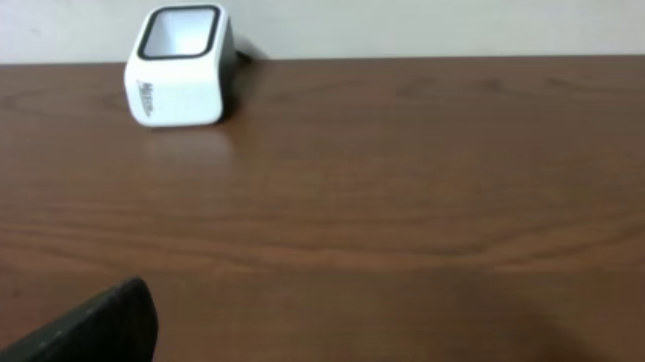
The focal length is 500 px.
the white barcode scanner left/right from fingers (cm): 19.9 left
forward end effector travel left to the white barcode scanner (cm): 36.8
